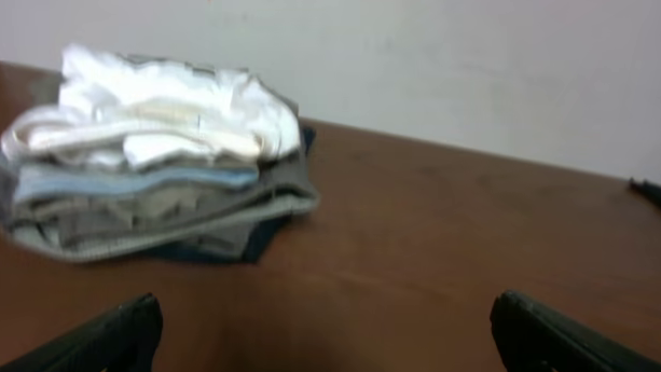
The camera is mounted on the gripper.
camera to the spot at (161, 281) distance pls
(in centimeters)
Roughly 29.8 cm
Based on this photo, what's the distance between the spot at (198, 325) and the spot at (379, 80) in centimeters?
Roughly 45.1 cm
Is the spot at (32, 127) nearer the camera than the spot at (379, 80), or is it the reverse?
The spot at (32, 127)
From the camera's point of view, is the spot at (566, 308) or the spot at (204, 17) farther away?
The spot at (204, 17)
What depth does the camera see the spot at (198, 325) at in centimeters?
Roughly 27.5 cm
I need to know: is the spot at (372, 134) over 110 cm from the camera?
No
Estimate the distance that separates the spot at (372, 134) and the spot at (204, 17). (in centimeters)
Roughly 32.5 cm
